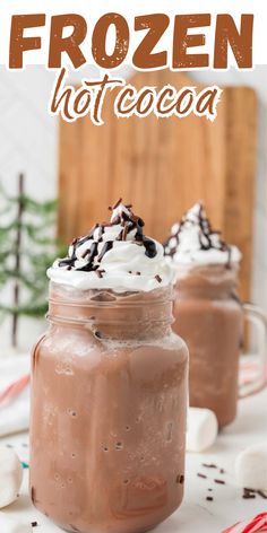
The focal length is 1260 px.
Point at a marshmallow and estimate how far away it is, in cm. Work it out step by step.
Position in the image: (200, 429)
Edge pixels: (198, 451), (204, 409)
Apparent size = sqrt((204 - 198)^2 + (451 - 409)^2) = 42 px
Real size ≈ 2.9 cm
Depth = focal length * real size / apparent size = 1260 * 2.9 / 42 = 87.0 cm
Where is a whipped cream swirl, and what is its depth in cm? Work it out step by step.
Position in the image: (114, 256)
Edge pixels: (48, 270), (163, 251)
Apparent size = sqrt((163 - 48)^2 + (270 - 251)^2) = 117 px
Real size ≈ 6.8 cm
Depth = focal length * real size / apparent size = 1260 * 6.8 / 117 = 73.2 cm
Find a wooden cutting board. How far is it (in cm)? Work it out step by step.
Position in the image: (163, 166)
Edge pixels: (61, 171), (253, 164)
Apparent size = sqrt((253 - 61)^2 + (171 - 164)^2) = 192 px
Real size ≈ 19.0 cm
Depth = focal length * real size / apparent size = 1260 * 19.0 / 192 = 124.7 cm
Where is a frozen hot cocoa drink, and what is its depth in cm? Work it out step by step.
Position in the image: (208, 312)
Edge pixels: (195, 206), (222, 425)
Apparent size = sqrt((222 - 195)^2 + (425 - 206)^2) = 221 px
Real size ≈ 15.8 cm
Depth = focal length * real size / apparent size = 1260 * 15.8 / 221 = 90.1 cm
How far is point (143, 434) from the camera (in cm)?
71.9
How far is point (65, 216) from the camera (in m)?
1.26
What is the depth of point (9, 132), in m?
1.26
